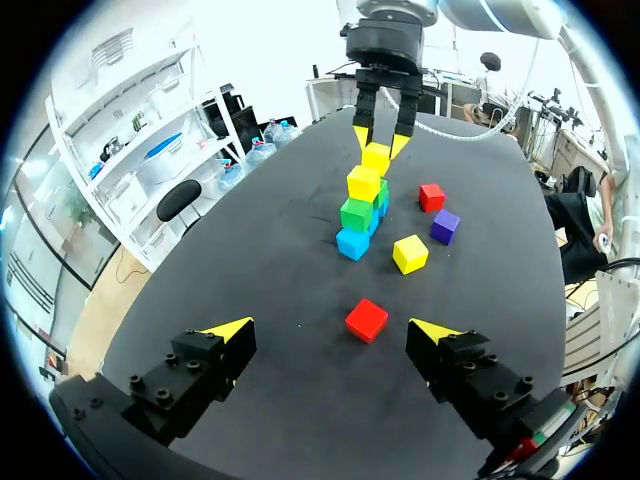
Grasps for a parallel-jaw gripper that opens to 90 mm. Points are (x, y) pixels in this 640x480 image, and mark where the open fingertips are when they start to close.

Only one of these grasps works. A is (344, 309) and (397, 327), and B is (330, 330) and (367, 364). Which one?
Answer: A

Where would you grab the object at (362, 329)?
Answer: [[346, 311], [388, 339]]

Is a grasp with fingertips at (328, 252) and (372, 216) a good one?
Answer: No

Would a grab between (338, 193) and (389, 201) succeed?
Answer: Yes

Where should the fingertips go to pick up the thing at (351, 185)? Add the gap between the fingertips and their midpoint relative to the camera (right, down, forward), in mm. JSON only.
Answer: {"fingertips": [[339, 186], [391, 203]], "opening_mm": 74, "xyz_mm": [43, -62, 253]}

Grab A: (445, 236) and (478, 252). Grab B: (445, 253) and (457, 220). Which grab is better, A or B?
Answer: B

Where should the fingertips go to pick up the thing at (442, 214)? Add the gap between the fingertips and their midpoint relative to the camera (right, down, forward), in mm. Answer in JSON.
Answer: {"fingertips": [[427, 223], [459, 240]], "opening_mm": 53, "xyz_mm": [158, -18, 262]}

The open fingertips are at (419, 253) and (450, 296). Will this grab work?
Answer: No

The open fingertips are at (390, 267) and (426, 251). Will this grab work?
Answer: Yes

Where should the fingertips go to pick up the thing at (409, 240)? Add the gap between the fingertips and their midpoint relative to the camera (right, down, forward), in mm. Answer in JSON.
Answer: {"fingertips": [[390, 242], [422, 280]], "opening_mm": 67, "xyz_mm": [93, 20, 245]}

